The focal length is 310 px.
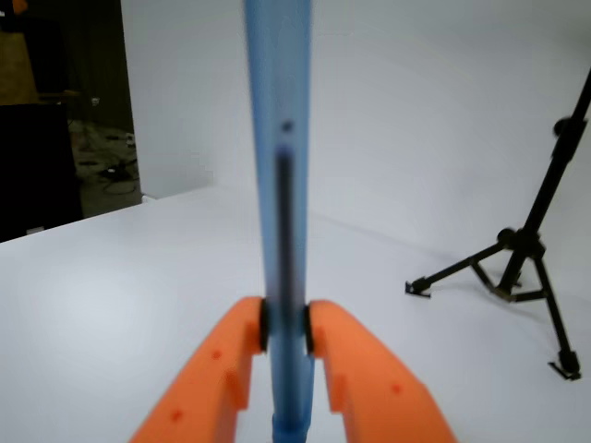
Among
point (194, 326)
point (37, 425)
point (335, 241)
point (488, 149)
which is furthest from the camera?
point (335, 241)

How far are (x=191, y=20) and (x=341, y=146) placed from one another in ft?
1.32

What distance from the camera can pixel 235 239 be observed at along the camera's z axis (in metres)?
0.49

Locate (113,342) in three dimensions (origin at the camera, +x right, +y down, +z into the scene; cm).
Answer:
(-17.4, 10.5, 28.5)

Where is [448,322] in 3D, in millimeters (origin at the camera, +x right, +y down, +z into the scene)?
(163, 109, 362)

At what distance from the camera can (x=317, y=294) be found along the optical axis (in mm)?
382

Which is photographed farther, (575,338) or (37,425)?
(575,338)

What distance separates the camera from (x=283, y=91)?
0.07 metres

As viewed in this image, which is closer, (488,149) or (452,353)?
(452,353)

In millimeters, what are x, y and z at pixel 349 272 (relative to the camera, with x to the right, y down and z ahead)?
(60, 63, 435)

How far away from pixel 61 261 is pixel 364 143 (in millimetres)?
457

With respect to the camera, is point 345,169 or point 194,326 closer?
point 194,326

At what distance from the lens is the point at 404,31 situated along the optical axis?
44.3 centimetres

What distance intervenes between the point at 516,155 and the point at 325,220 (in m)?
0.31

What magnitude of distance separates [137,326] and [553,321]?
41.9 cm

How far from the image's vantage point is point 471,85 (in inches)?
16.61

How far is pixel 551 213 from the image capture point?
41.8 centimetres

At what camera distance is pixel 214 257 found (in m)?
0.43

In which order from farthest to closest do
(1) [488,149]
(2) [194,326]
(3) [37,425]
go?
(1) [488,149] > (2) [194,326] > (3) [37,425]

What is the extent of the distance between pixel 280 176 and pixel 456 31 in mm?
463

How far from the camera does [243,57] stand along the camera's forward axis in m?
0.59

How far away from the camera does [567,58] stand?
36.4cm

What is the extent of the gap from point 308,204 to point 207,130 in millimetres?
288
